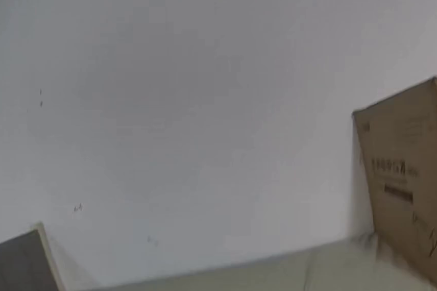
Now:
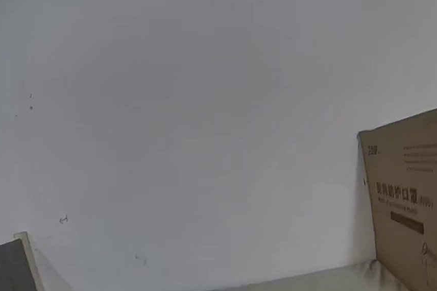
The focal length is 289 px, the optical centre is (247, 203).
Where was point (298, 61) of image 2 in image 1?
[292, 47]
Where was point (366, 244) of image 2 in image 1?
[364, 218]
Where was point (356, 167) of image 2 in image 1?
[351, 145]
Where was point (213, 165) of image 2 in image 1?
[216, 148]
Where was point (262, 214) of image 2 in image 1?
[264, 193]
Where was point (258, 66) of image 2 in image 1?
[254, 54]
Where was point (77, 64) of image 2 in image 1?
[82, 61]
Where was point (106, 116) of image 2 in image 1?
[114, 108]
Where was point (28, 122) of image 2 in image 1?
[38, 118]
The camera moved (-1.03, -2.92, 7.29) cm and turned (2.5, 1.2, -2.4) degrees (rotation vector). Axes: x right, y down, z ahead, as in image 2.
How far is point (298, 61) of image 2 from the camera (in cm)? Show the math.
In image 1: (292, 47)
Lens distortion: too large to triangulate
Depth ≈ 99.1 cm
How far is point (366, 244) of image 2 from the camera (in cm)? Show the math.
In image 1: (364, 218)
Lens distortion: too large to triangulate
Depth ≈ 106.4 cm
